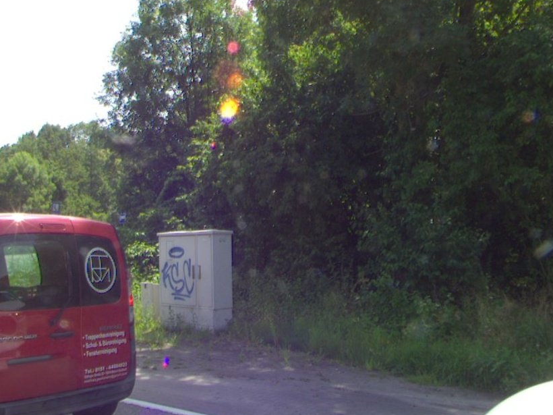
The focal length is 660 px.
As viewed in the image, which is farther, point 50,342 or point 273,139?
point 273,139

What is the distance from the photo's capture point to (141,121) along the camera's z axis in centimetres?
1890

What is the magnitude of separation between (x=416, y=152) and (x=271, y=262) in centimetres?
399

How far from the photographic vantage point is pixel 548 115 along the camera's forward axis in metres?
10.7

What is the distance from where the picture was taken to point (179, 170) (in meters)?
16.2

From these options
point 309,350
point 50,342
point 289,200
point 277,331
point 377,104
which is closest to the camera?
point 50,342

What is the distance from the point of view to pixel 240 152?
13.3 meters

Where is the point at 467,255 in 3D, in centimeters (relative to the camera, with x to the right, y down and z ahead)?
(305, 77, 1126)

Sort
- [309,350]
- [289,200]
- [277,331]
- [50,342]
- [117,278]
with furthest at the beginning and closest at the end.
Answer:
[289,200]
[277,331]
[309,350]
[117,278]
[50,342]

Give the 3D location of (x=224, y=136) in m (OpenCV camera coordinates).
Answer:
(-1.10, -1.42, 14.01)

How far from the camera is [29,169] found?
63502mm

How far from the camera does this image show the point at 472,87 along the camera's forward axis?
454 inches

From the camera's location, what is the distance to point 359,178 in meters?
13.7

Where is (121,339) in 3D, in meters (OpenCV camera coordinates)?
(-1.28, 1.04, 5.32)

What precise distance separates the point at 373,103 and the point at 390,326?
16.2 ft

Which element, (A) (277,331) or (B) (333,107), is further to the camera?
(B) (333,107)

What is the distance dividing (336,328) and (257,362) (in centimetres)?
182

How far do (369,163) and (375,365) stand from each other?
21.2 feet

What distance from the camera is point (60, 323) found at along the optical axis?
4782 millimetres

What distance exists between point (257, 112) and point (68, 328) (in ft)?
28.5

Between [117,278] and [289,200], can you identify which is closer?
[117,278]

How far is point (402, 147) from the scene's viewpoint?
12.6 meters

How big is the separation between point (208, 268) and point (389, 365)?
3480 mm
